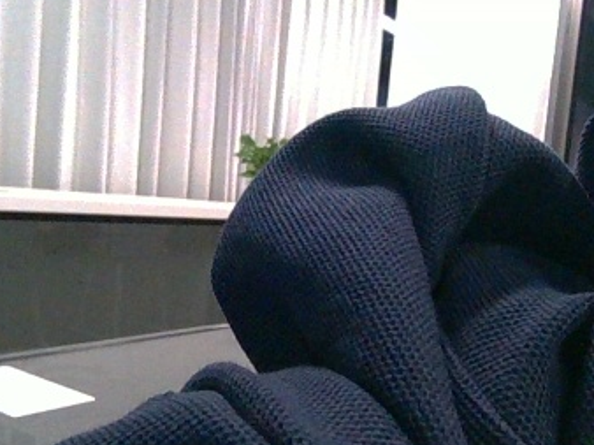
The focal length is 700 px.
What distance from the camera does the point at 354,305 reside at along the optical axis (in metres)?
0.078

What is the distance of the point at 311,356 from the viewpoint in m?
0.083

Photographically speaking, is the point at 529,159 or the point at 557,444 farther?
the point at 529,159

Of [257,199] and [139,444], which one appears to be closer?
[139,444]

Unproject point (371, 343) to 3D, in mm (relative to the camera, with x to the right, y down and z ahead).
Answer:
(8, 13, 75)

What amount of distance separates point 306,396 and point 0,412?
52.7 cm

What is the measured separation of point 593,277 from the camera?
9.6 centimetres

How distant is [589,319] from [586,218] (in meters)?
0.020

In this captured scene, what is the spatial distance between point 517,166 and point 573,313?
0.024 metres

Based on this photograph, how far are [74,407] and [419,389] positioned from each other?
21.37 inches

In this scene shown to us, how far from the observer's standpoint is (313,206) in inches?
3.45

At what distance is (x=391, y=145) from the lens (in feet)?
0.304

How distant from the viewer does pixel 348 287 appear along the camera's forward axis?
79mm

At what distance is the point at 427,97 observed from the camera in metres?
0.098

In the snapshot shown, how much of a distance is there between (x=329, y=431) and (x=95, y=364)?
679 millimetres

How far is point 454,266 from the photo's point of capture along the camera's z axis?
0.095 meters

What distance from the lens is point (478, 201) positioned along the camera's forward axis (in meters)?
0.096

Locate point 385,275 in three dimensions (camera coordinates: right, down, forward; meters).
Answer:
(0.010, 0.006, 0.080)

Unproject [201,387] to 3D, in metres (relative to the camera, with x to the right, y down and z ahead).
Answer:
(-0.010, 0.017, 0.072)

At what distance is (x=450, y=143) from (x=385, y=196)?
1.3 centimetres

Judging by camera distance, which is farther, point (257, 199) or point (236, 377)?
point (257, 199)
